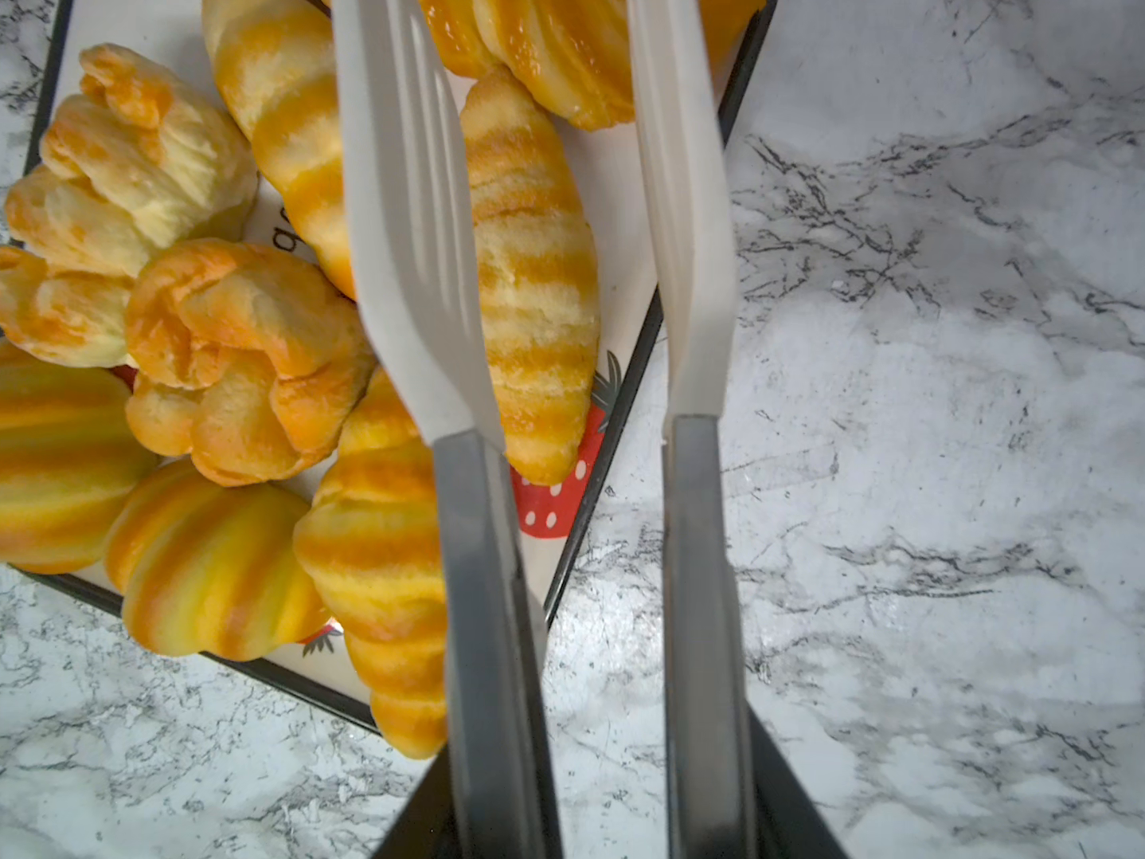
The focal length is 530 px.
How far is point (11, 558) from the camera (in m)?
0.21
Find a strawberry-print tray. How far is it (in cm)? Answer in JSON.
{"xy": [130, 1], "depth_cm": 22.1}
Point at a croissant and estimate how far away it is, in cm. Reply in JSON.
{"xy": [364, 539], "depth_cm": 18.6}
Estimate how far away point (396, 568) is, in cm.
18.6
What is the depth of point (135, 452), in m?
0.23
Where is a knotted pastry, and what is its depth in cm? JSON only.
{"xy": [248, 343], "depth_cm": 18.8}
